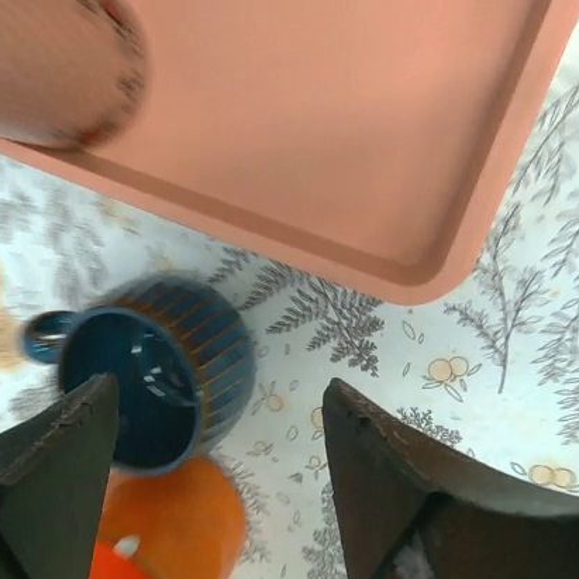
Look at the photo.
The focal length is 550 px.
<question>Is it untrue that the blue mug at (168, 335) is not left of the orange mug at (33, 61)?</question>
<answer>no</answer>
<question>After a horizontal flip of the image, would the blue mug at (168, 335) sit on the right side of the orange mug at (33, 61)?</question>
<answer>no</answer>
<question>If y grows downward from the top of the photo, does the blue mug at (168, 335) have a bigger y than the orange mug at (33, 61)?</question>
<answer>yes</answer>
